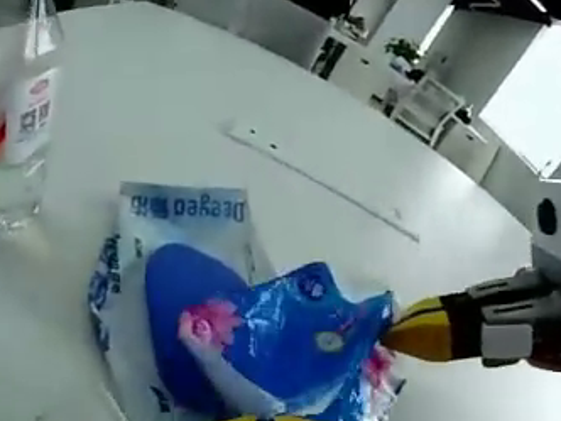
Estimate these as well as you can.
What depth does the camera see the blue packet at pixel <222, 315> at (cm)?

17.0 cm

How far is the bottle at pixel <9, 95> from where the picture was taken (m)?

0.126 m

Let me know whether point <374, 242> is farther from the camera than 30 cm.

yes

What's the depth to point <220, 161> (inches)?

14.5 in

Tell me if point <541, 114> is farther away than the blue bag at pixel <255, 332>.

yes

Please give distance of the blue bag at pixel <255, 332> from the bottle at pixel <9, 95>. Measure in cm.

17.1 cm

